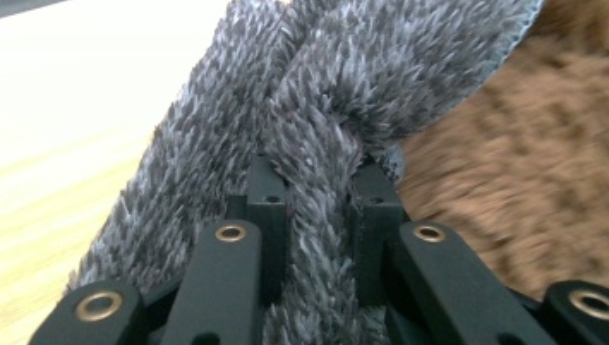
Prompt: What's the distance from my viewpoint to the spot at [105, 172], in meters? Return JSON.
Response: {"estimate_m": 0.221}

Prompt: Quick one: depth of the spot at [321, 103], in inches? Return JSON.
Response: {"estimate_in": 3.6}

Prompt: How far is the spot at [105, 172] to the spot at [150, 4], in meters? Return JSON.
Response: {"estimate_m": 0.179}

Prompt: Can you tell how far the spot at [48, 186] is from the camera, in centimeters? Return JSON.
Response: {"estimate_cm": 21.3}

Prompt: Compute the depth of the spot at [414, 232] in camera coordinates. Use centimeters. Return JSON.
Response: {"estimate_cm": 7.7}

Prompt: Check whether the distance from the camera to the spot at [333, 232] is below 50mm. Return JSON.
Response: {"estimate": false}

